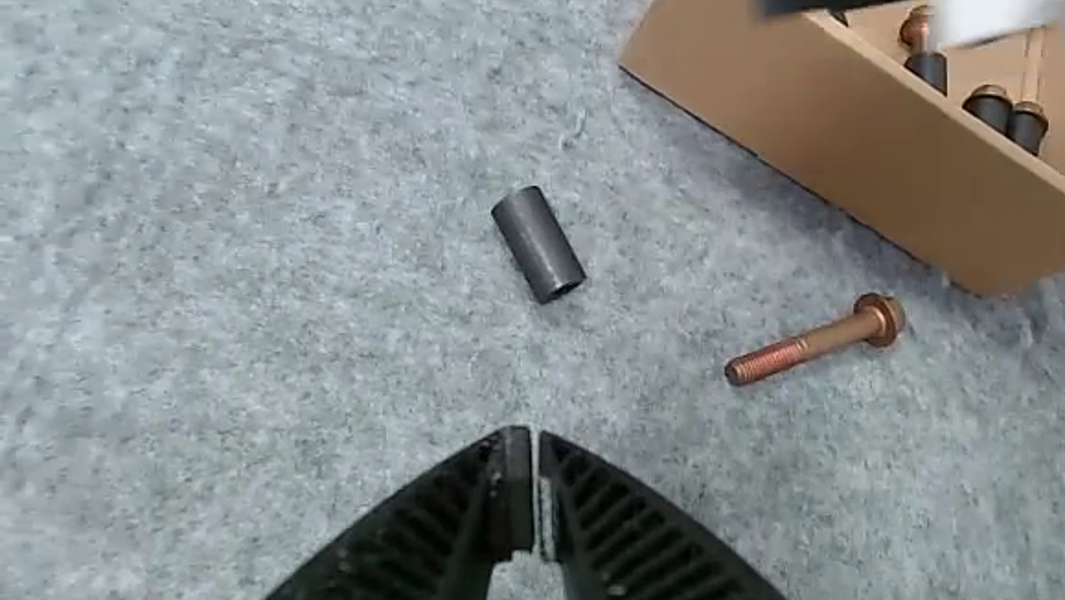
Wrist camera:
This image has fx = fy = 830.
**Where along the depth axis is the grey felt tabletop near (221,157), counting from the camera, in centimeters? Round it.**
25 centimeters

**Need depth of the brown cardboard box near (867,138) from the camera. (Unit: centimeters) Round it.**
28 centimeters

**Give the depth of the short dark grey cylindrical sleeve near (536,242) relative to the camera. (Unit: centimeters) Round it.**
25 centimeters

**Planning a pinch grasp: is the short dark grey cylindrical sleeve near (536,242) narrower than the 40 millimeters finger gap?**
Yes

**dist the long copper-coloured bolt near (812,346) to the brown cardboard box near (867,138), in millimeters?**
71 millimeters

